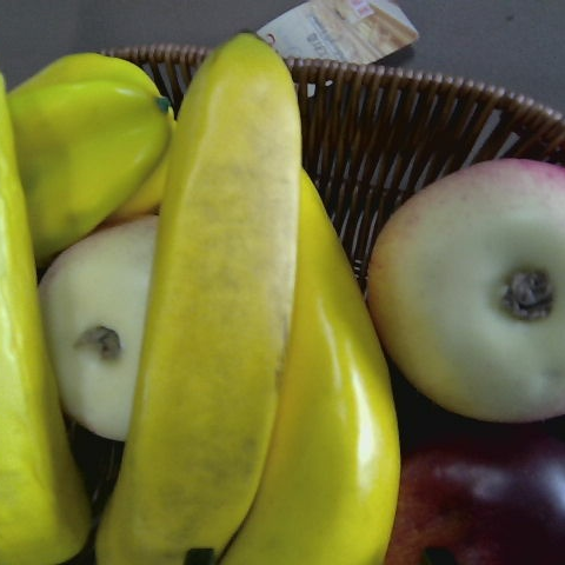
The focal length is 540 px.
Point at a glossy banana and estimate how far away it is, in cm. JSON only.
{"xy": [338, 436], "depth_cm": 13.1}
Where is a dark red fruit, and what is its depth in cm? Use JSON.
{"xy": [502, 506], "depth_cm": 15.9}
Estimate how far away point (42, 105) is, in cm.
17.5
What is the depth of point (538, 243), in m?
0.144
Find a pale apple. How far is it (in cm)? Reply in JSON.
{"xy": [102, 343], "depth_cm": 16.5}
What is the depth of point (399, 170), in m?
0.212
